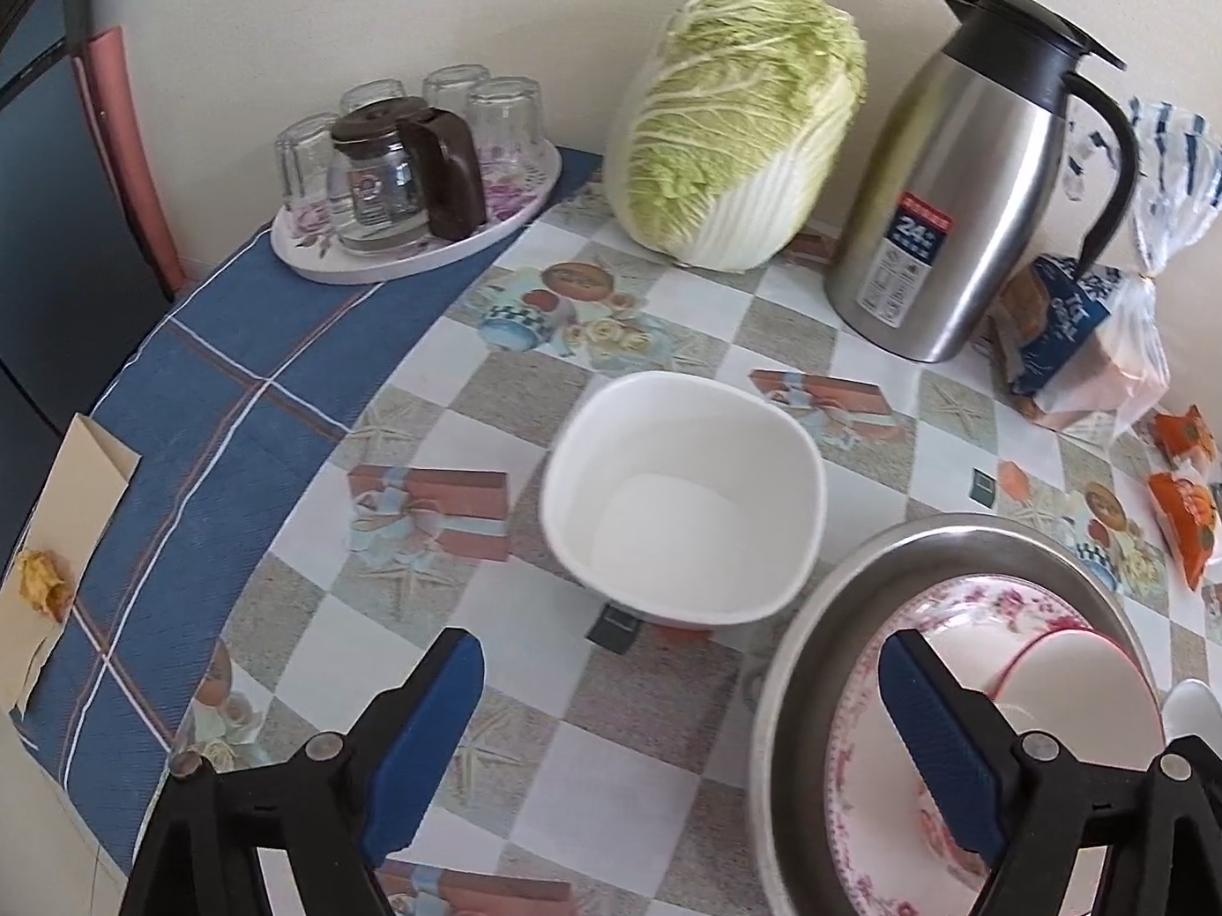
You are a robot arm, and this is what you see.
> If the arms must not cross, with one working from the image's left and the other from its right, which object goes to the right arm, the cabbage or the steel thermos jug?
the steel thermos jug
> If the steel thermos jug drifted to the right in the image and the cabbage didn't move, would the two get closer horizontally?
no
